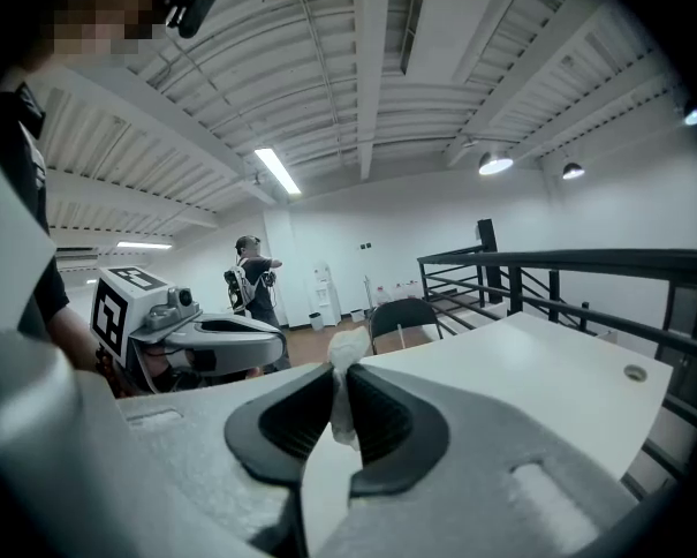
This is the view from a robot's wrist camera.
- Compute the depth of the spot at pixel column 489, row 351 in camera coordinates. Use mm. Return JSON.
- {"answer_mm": 420}
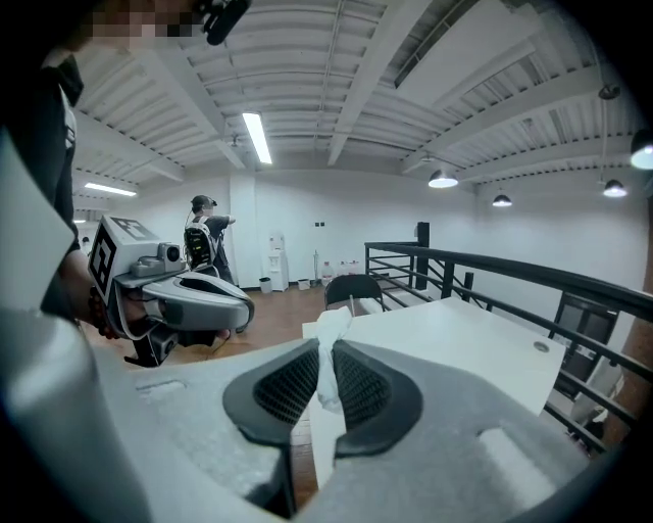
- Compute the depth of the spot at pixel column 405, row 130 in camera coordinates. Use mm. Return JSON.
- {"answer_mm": 2055}
